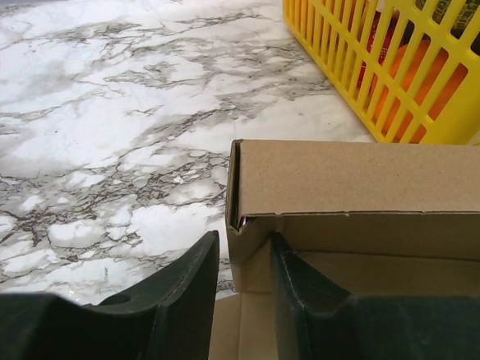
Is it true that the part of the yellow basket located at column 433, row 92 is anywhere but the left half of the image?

yes

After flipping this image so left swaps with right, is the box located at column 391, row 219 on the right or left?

left

